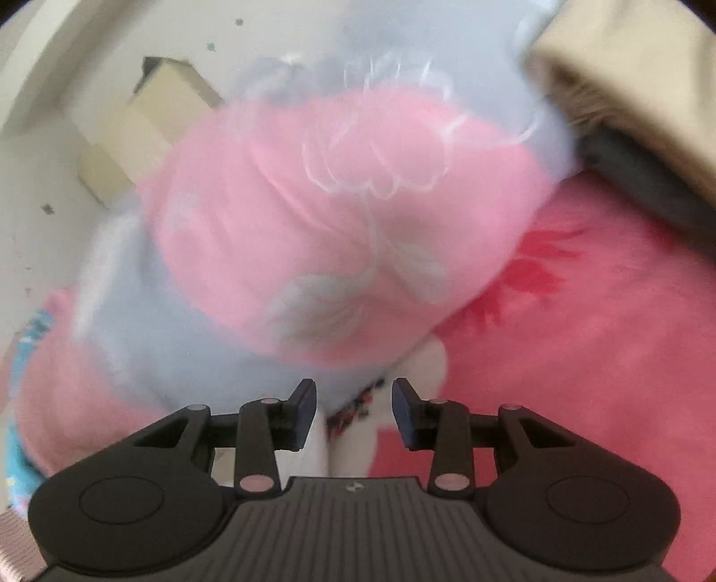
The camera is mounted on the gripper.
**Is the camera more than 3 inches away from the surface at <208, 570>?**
no

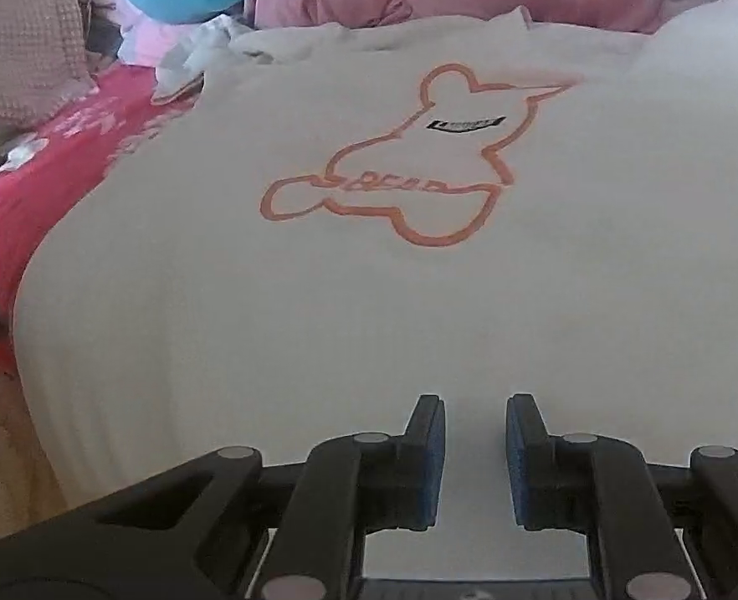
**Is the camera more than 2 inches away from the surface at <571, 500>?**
yes

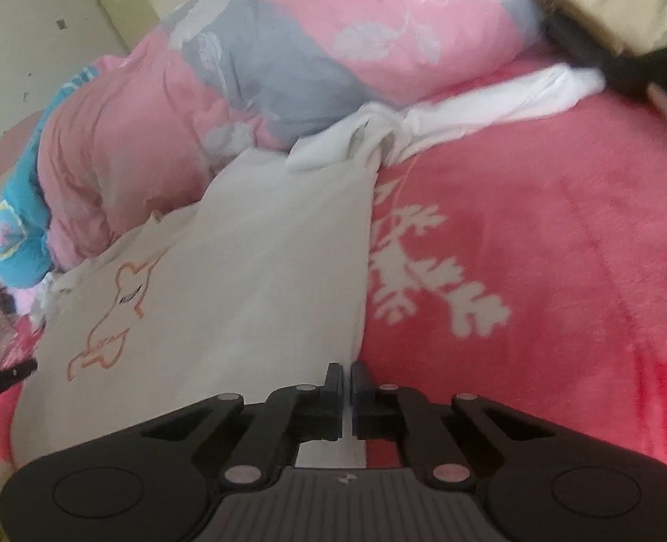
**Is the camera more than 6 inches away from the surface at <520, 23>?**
yes

